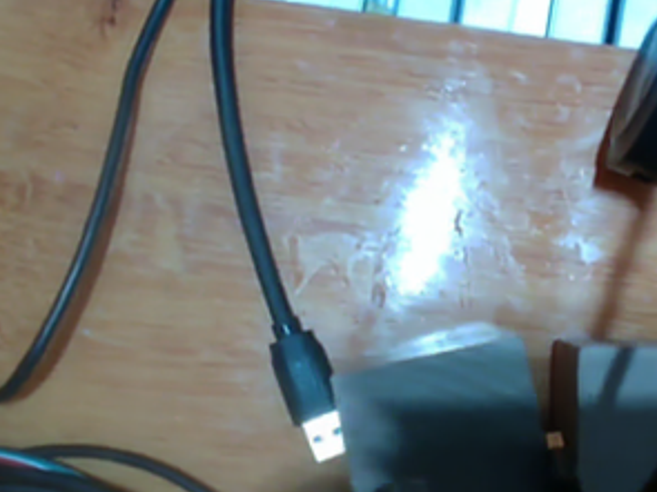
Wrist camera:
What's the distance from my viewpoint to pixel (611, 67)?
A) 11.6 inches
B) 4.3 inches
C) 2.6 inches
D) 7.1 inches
A
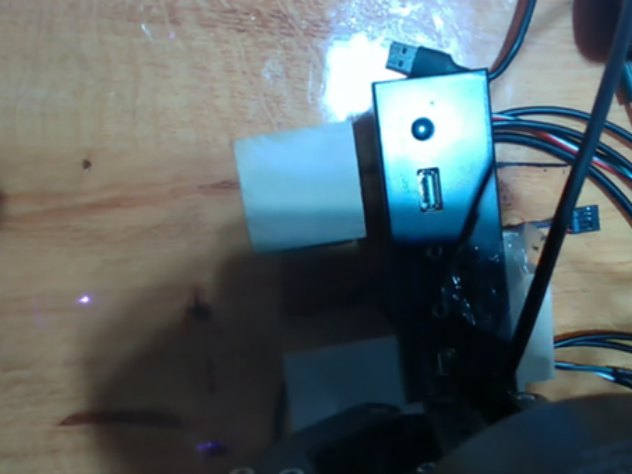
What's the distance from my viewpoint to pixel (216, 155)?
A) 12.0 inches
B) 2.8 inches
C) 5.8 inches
A
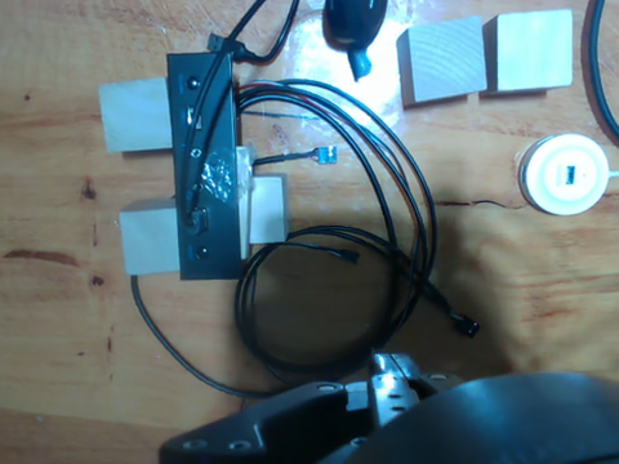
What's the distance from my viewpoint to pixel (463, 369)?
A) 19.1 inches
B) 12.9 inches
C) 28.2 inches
A
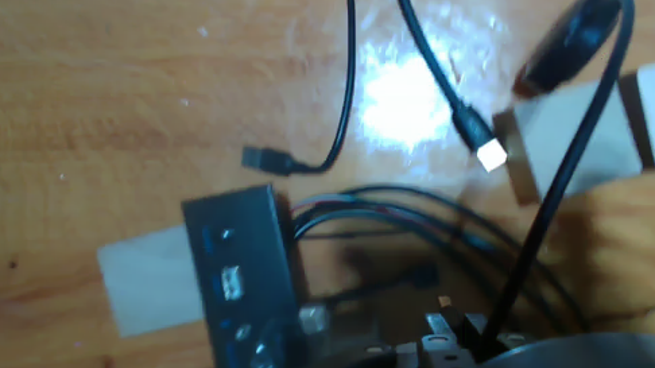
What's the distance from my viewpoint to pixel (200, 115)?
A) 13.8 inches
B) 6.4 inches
A
